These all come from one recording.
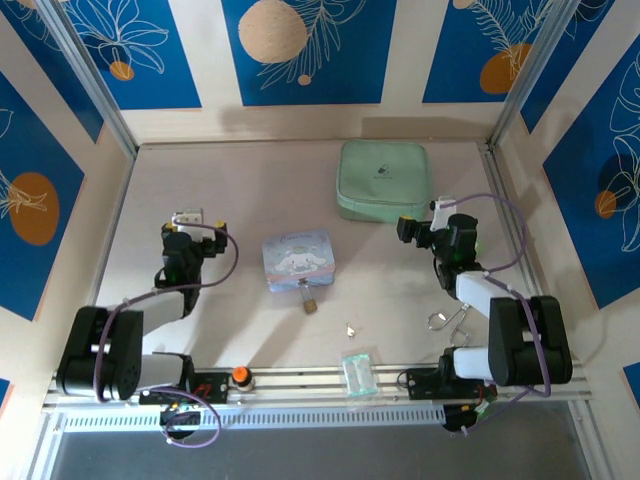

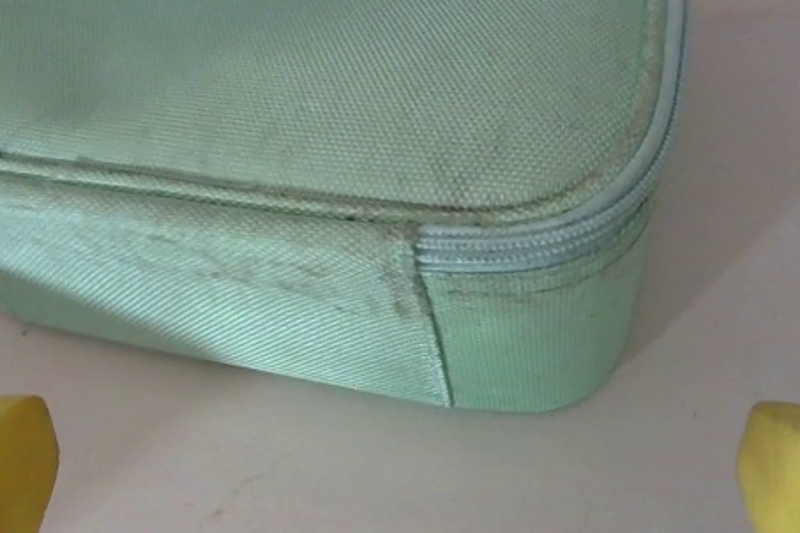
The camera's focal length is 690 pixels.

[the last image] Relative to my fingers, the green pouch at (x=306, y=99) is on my left.
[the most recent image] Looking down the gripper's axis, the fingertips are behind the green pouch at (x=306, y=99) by 4 in.
